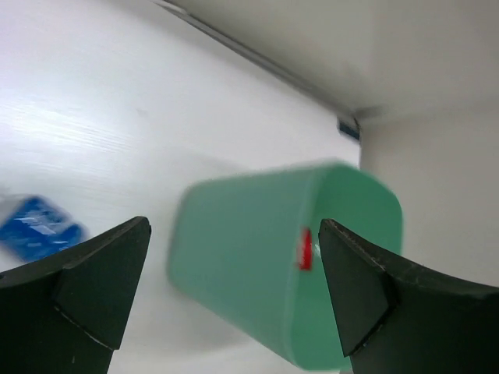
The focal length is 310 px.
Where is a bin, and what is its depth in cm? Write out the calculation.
Position in the image: (249, 257)
Edges: (244, 331), (319, 163)
Apparent size = √((319 - 244)² + (331 - 163)²) = 184 px
Real size ≈ 18.0 cm
Depth = focal length × real size / apparent size = 310 × 18.0 / 184 = 30.3 cm
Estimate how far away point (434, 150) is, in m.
0.718
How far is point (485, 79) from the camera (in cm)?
60.9
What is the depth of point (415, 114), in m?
0.760
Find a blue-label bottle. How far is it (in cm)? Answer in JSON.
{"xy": [36, 230], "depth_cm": 30.6}
